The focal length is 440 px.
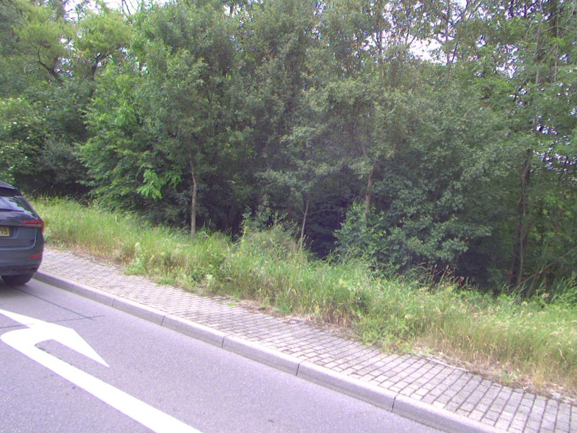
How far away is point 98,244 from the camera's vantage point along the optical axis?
364 inches

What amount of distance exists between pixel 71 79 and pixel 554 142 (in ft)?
62.4

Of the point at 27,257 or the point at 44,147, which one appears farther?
the point at 44,147

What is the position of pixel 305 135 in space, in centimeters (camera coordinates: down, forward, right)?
(-199, 1126, 45)

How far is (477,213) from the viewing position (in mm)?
12178

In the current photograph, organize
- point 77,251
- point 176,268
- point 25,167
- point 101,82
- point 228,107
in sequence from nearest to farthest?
point 176,268
point 77,251
point 228,107
point 101,82
point 25,167

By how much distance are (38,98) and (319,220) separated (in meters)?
14.0

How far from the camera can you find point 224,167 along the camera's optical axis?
1445cm

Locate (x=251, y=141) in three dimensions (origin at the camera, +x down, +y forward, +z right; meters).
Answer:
(-2.18, 13.49, -1.09)

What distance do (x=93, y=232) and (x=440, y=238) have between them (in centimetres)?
745

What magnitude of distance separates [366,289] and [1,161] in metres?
17.7

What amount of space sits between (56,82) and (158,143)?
35.0 feet

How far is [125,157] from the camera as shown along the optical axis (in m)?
16.1

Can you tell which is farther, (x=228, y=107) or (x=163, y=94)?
(x=228, y=107)

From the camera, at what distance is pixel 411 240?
9935 mm

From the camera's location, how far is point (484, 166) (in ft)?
30.1

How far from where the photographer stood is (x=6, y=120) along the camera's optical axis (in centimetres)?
1892

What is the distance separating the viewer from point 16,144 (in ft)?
60.2

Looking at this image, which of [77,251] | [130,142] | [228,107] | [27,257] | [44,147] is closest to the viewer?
[27,257]

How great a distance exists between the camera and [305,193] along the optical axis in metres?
13.4

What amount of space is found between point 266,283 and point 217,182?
9933 mm

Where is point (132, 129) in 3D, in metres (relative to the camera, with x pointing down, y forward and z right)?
(-2.89, 15.79, -5.35)

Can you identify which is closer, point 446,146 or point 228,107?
point 446,146
